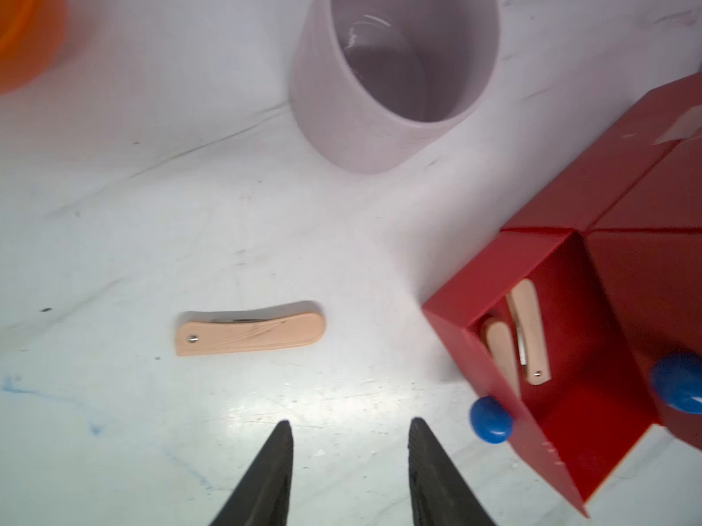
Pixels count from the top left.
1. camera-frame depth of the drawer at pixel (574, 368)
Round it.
Approximately 0.30 m.
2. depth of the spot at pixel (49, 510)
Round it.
Approximately 0.18 m.
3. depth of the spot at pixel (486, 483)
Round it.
Approximately 0.30 m.
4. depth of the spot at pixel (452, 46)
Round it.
Approximately 0.17 m.
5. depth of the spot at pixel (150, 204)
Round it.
Approximately 0.18 m.
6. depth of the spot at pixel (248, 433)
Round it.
Approximately 0.22 m.
